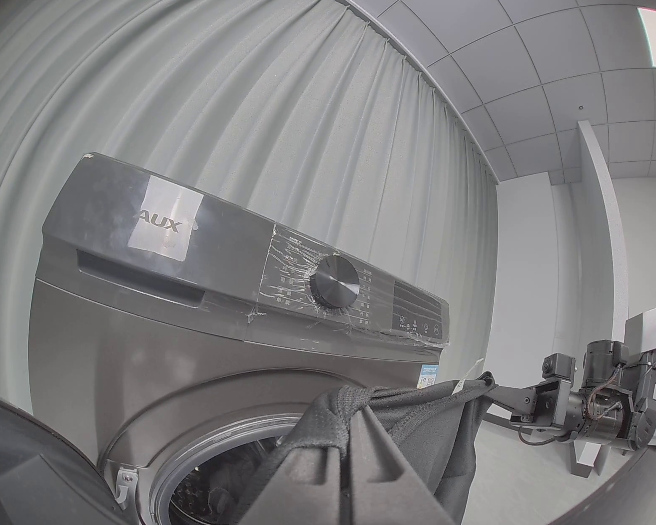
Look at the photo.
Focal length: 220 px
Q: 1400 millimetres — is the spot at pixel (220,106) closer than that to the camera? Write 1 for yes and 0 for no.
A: 1
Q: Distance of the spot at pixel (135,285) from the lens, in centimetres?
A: Estimated at 14.9 centimetres.
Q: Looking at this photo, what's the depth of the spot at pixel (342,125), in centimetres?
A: The camera is 98.9 centimetres from the spot at pixel (342,125).
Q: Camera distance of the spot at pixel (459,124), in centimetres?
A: Roughly 191.4 centimetres from the viewpoint.
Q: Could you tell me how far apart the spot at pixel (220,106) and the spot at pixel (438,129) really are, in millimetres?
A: Roughly 1686 millimetres.
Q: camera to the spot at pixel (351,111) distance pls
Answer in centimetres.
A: Roughly 103.7 centimetres.
